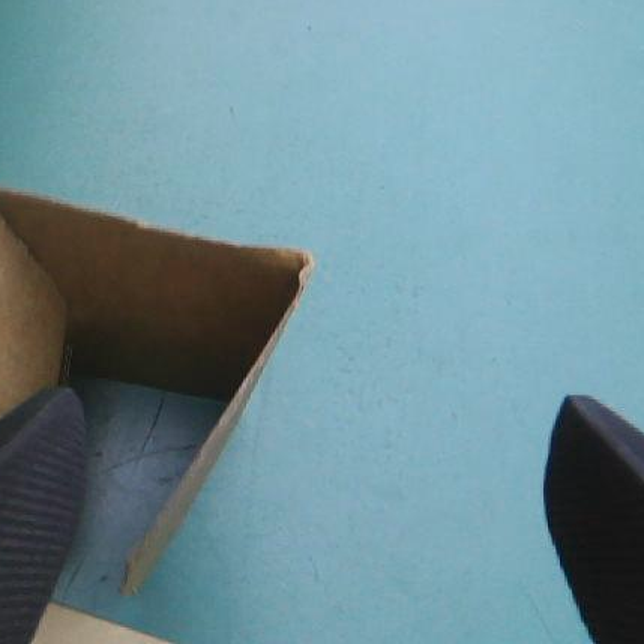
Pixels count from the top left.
Prompt: Which way should I jog the tool to line it up with the teal-green cover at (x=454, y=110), left or right?
Response: right

Prompt: The teal-green cover: how far in front of the fingers, along the direction the hand points? Report lengths in millimeters. Digits only.
Response: 413

